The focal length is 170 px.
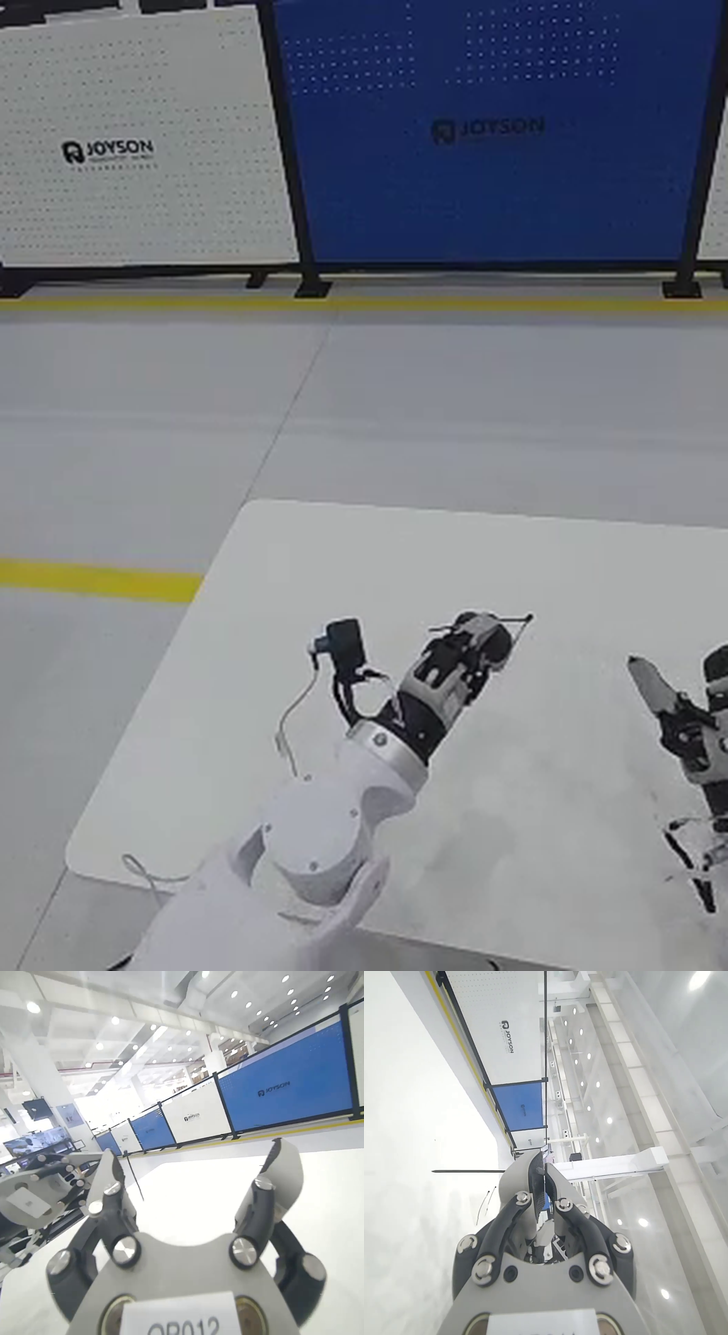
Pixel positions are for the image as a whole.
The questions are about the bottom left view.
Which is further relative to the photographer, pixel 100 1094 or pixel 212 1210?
pixel 100 1094

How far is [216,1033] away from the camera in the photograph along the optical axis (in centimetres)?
878.0

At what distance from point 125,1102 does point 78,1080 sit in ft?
7.173

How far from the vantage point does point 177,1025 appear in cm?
728.4

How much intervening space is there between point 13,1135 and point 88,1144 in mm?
2361

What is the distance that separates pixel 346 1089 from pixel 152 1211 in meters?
2.275

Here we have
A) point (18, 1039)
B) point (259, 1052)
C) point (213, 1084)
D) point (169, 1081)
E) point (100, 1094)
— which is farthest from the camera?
point (169, 1081)

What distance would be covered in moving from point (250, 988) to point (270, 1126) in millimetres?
9324

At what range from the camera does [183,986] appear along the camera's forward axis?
20.733ft

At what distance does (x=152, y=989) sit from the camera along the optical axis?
19.728 feet

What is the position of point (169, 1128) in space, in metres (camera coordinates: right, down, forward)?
(-0.221, -0.548, 3.328)

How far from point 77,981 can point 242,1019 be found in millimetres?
8584

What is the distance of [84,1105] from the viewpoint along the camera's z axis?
280.55 inches

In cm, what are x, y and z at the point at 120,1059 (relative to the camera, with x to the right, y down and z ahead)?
(-307.1, -485.1, 781.5)

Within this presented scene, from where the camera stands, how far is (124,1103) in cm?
808.4

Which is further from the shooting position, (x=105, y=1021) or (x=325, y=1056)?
(x=105, y=1021)

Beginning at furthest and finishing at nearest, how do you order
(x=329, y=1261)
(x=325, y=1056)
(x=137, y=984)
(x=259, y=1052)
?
(x=137, y=984) → (x=259, y=1052) → (x=325, y=1056) → (x=329, y=1261)

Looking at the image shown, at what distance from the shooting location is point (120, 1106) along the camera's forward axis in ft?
26.101

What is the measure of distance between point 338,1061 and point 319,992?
11.013 metres

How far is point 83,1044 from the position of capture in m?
6.266

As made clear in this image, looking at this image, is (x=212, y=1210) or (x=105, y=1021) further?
(x=105, y=1021)

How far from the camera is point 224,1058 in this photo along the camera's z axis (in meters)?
9.111

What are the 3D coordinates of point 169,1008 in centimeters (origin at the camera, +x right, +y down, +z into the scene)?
(-54.3, -675.7, 685.0)
